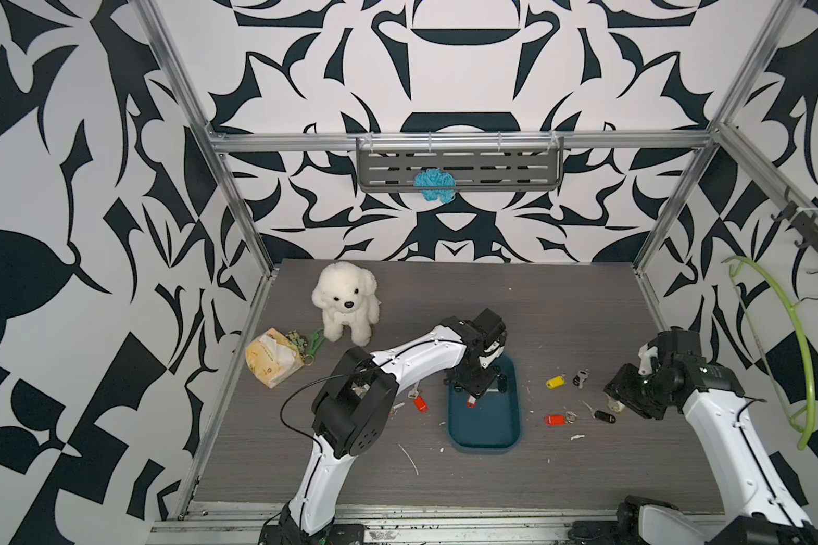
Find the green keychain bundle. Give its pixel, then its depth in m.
(306, 346), 1.033 m
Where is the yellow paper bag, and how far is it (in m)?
(273, 356), 0.959 m
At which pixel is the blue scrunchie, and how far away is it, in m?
(435, 184), 0.923 m
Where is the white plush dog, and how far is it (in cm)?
(345, 293), 92.1 cm
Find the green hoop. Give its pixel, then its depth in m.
(767, 272), 0.759 m
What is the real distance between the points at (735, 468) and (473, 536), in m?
0.489
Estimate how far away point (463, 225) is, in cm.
116.2
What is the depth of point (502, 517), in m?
0.802
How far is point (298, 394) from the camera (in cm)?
48.0
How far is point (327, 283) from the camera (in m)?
0.934
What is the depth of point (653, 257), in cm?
122.2
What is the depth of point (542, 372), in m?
0.986
